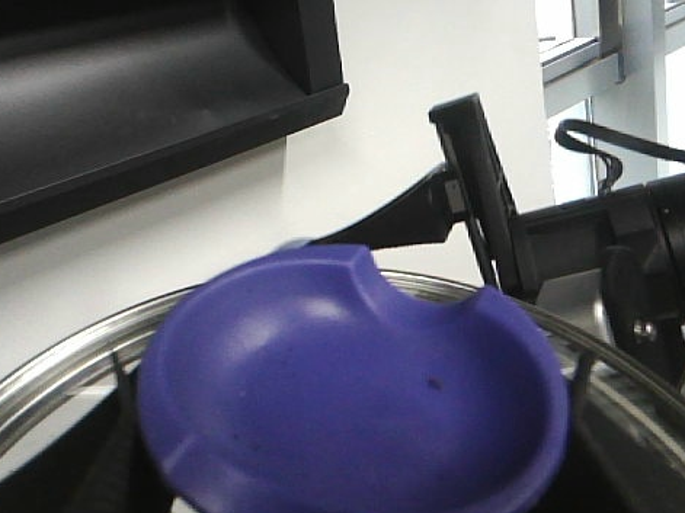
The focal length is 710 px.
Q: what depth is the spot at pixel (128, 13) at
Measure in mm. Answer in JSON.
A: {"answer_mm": 437}
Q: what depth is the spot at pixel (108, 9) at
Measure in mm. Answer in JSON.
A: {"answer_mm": 428}
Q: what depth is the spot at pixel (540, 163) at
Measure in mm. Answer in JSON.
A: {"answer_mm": 856}
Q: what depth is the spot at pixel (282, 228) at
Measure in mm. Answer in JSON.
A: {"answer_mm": 588}
